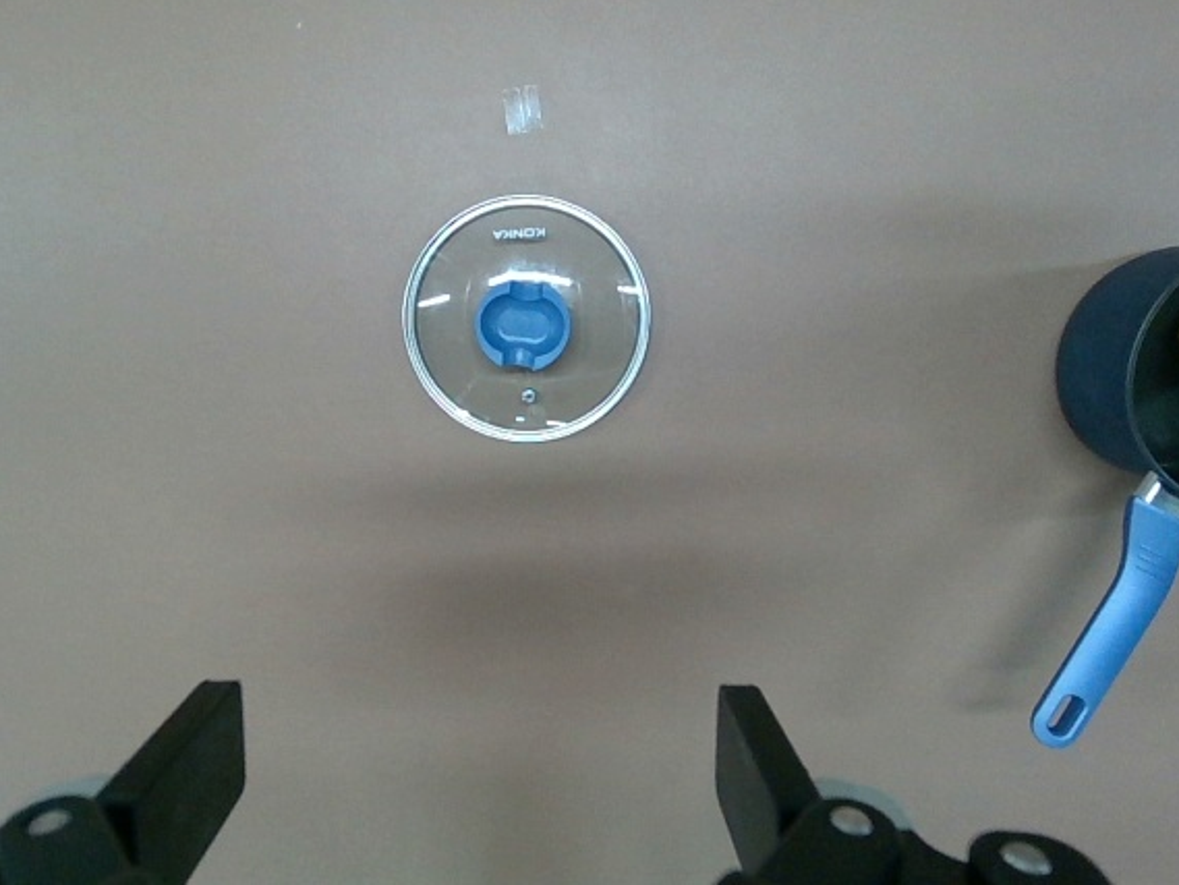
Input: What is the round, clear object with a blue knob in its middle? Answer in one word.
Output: Lid
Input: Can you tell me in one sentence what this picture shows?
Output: A round glass lid with a blue knob lies on a plain grey-brown surface, with a dark blue pot with a light blue handle partly in view at the right and black gripper fingers at the bottom.
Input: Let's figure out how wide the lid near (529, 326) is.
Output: From the image, the width of the lid near (529, 326) is estimated at 17.0 cm.
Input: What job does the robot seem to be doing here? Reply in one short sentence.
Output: The robot seems to be getting ready to pick up a glass lid, perhaps to put it on the pot.
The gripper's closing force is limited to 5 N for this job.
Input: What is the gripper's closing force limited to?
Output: 5 N
